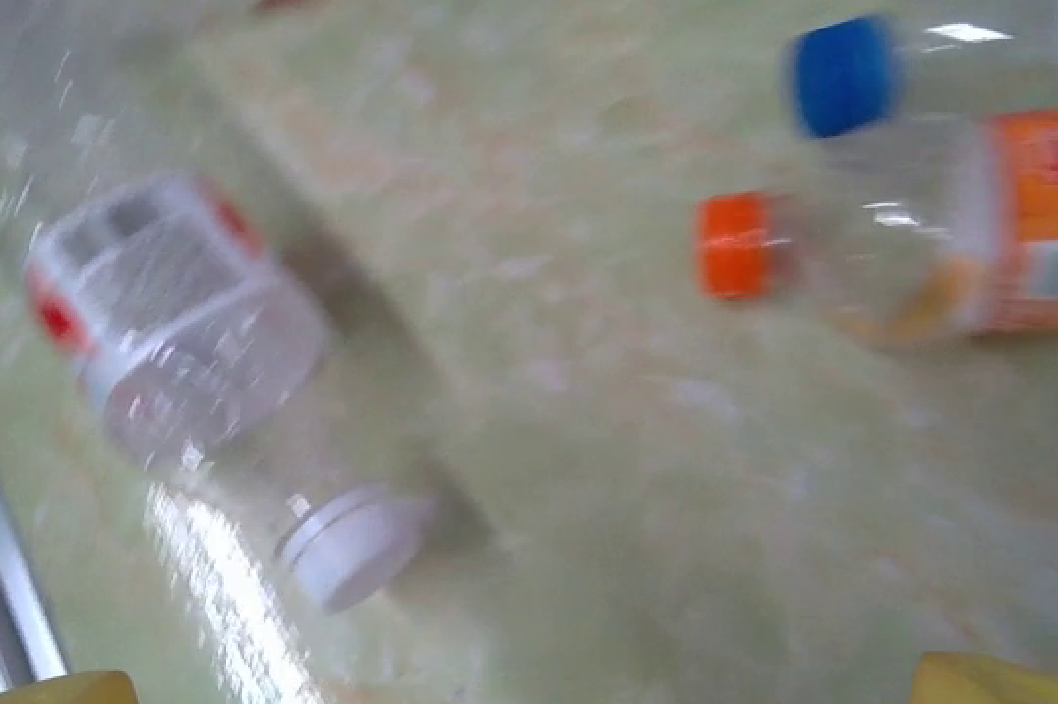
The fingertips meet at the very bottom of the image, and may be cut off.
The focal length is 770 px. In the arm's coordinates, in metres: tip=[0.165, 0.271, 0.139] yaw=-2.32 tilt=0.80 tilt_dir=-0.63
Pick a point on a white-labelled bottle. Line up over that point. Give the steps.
White-labelled bottle: pixel (1015, 24)
Going straight down, the gripper lands at: (576, 690)
Offset right in the image ~ 0.157 m
Offset up in the image ~ 0.205 m
Image right, in the arm's axes = (cos(yaw), sin(yaw)) = (cos(-2.32), sin(-2.32)) = (-0.681, -0.732)
Image up, in the arm's axes = (-sin(yaw), cos(yaw)) = (0.732, -0.681)
Move = offset right * image right + offset up * image up = 0.157 * (-0.681, -0.732) + 0.205 * (0.732, -0.681) = (0.043, -0.255) m
Goal = tip + move = (0.165, 0.271) + (0.043, -0.255) = (0.208, 0.016) m
Distance to move = sqrt(0.043**2 + (-0.255)**2) = 0.259 m
Already lined up (within 0.02 m)? 0.259 >= 0.02, so no
